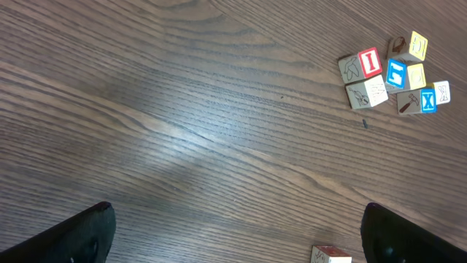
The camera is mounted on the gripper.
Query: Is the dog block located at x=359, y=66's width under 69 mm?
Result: yep
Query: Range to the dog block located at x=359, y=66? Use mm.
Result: The dog block located at x=359, y=66 sits about 266 mm away.
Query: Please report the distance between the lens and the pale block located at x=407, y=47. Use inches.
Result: Somewhere near 11.5 in.
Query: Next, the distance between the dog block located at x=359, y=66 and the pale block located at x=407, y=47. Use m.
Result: ~0.085 m
